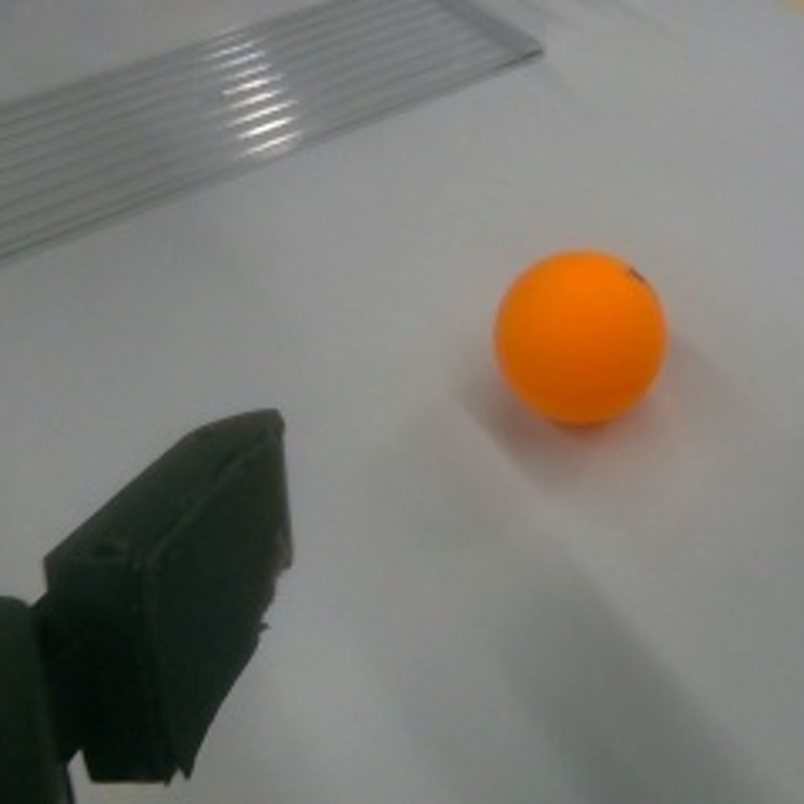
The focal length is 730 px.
The ball seen at <581, 336> is approximately 40 mm in width.
Along the camera's viewing axis, the ball seen at <581, 336> is 158 mm out.
